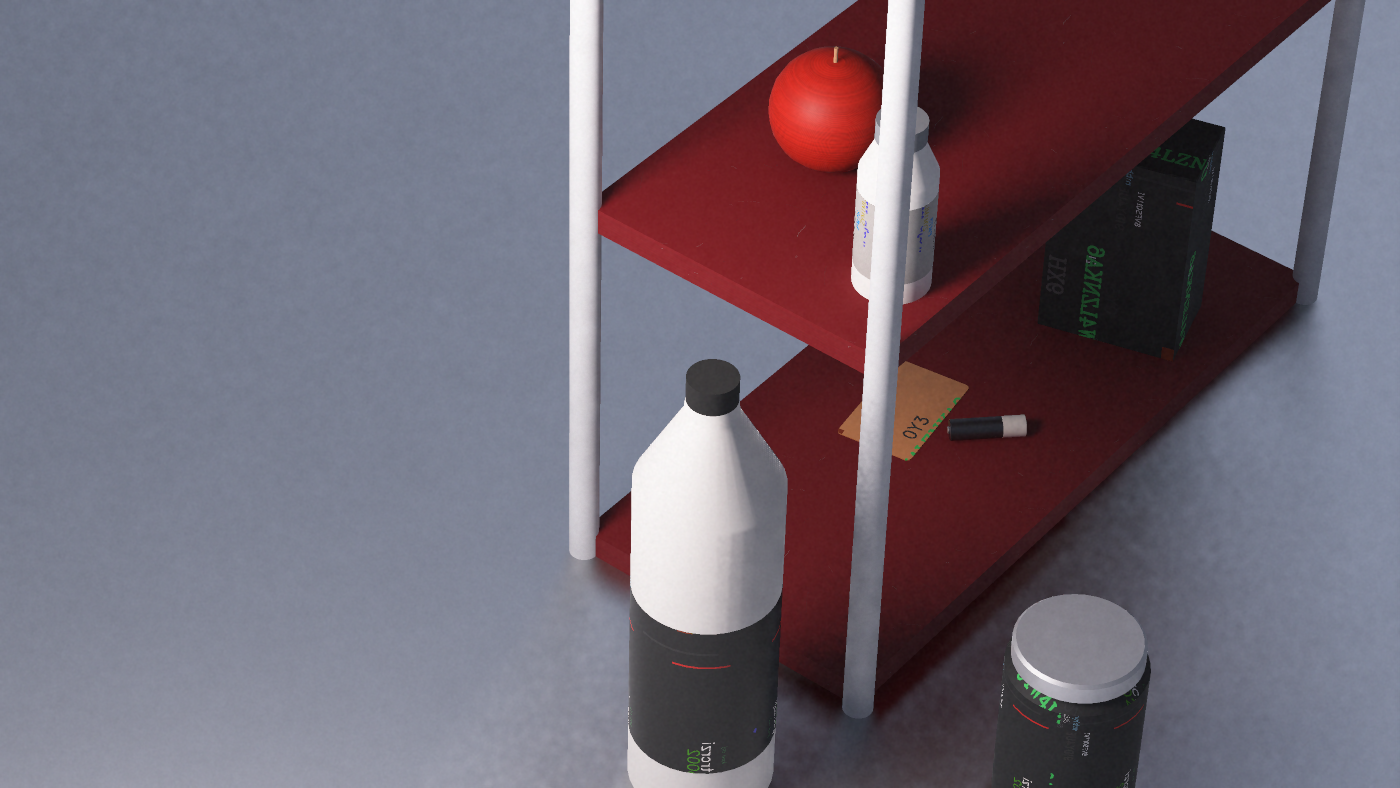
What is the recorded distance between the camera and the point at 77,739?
2419 millimetres

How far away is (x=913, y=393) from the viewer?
2645mm

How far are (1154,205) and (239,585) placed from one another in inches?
25.07

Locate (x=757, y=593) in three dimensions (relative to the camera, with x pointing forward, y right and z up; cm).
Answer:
(227.1, 3.3, -11.3)

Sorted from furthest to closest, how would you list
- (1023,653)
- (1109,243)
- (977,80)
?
(1109,243), (977,80), (1023,653)

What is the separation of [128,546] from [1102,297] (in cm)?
66.1

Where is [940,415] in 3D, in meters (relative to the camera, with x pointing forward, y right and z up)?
(2.629, 0.158, -0.014)

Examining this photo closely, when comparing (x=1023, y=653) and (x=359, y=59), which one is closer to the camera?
(x=1023, y=653)

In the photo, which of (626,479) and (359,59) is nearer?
(626,479)

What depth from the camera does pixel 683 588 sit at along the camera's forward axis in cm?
225.7

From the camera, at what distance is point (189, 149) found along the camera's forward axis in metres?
2.85

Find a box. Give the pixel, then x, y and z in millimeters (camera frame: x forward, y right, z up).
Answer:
(1139, 250), at (2627, 288, 94)

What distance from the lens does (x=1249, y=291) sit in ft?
8.97

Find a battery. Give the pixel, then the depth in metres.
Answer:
(987,427), 2.604 metres

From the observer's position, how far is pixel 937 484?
2.58 m

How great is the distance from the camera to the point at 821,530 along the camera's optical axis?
2.54 m

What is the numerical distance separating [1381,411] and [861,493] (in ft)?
1.64

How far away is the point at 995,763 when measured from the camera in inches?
93.61

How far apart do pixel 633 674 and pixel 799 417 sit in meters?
0.34
